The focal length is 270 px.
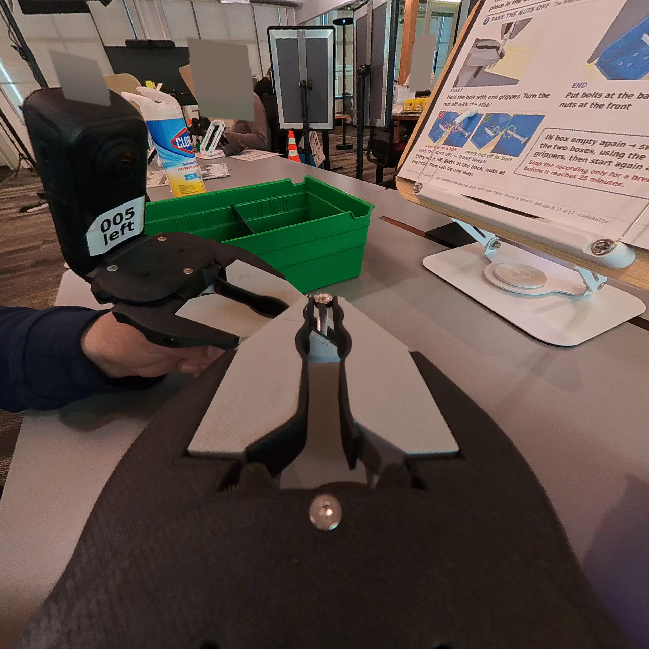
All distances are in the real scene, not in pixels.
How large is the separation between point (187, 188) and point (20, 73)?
763.9 centimetres

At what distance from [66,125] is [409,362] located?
0.163m

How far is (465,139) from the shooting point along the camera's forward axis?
0.986 feet

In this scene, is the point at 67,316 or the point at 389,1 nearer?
the point at 67,316

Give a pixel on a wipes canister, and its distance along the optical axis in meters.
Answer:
(175, 154), 0.640 meters

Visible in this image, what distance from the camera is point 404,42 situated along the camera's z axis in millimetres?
4837

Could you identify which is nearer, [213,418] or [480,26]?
[213,418]

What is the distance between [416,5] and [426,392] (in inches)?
282.62

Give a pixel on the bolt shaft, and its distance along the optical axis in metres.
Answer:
(323, 321), 0.153 metres

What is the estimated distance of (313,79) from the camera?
109.6cm

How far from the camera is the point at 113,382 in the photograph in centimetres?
24.8

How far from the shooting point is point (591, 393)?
0.787ft

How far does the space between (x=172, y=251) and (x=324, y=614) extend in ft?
0.658

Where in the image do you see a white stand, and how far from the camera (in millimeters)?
(526, 291), 345 millimeters

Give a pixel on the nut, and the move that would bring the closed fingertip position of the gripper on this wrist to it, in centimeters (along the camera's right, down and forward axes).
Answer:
(323, 299), offset (0.0, 0.1, -0.8)

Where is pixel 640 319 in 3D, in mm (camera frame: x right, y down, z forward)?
(359, -6, 309)

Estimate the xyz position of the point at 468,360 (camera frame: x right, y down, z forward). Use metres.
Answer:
(0.146, 0.036, 0.276)

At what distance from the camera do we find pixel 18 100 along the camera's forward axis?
455.2 centimetres

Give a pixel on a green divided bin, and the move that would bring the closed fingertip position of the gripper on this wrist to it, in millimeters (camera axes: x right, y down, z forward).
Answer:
(316, 242), offset (-10, -86, 180)

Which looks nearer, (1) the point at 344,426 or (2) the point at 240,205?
(1) the point at 344,426

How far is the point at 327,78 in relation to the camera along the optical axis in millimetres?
1090

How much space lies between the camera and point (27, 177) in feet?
16.061
